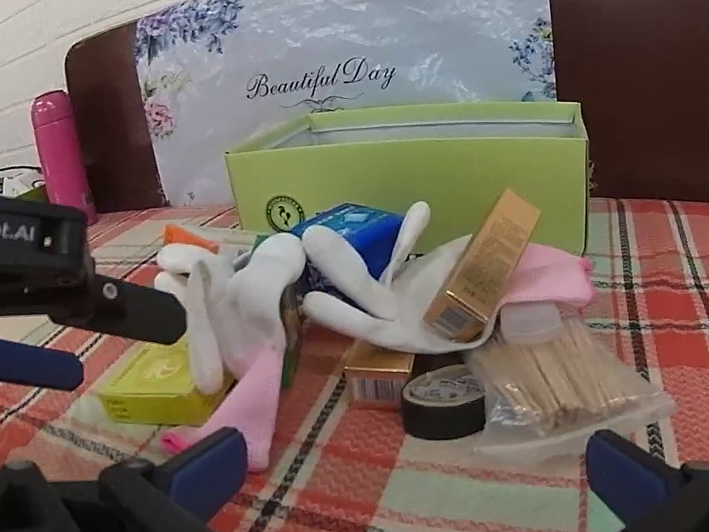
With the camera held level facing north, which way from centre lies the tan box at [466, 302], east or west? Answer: East.
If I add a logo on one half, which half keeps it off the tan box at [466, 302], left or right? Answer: Left.
